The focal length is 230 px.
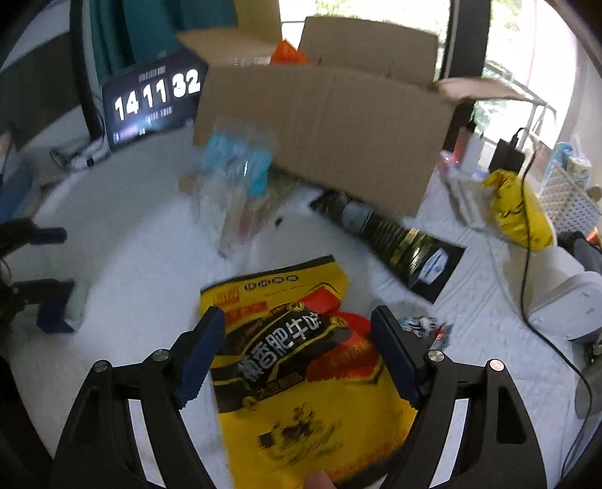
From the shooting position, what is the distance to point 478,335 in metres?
0.14

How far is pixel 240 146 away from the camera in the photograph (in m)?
0.15

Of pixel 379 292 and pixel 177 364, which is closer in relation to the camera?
pixel 177 364

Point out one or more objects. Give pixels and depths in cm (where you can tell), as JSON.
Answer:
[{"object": "small wrapper", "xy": [421, 326], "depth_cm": 11.5}, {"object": "blue label", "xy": [257, 179], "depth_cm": 15.8}, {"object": "black cable", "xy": [527, 263]}, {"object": "yellow sack", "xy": [519, 210]}, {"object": "yellow snack bag", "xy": [301, 360], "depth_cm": 10.2}, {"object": "white basket", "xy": [564, 196]}]

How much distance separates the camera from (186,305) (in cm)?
15.7

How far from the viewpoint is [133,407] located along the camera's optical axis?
100 millimetres

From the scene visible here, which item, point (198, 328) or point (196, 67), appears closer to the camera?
point (198, 328)

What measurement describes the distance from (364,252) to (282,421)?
0.14 meters

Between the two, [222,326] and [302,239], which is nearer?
[222,326]

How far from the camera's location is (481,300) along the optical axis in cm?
15.5

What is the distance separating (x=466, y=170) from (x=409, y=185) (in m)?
0.17

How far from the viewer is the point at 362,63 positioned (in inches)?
12.24

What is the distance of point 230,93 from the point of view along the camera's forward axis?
8.05 inches

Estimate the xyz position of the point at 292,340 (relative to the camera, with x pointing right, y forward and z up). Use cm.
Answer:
(-0.3, 10.8, -4.6)

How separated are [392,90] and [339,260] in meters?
0.15

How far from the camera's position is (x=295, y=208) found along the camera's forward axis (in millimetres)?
225

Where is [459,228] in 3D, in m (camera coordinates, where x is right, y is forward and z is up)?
(0.183, 0.214, 0.020)

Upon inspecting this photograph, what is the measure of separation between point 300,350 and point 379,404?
0.155 feet
